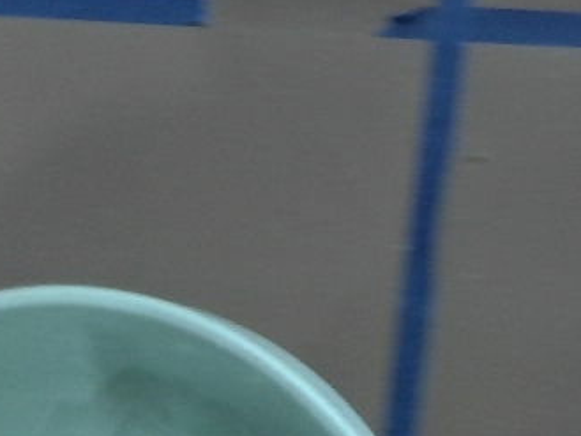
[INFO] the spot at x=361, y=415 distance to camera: 23.3 cm.
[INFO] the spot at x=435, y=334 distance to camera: 22.8 cm.
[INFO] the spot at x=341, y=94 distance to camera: 23.4 cm.
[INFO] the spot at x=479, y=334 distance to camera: 22.5 cm.
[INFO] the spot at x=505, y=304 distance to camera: 22.4 cm.
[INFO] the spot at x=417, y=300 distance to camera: 22.9 cm.
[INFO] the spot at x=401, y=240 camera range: 23.0 cm.
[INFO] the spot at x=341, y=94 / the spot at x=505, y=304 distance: 7.6 cm.
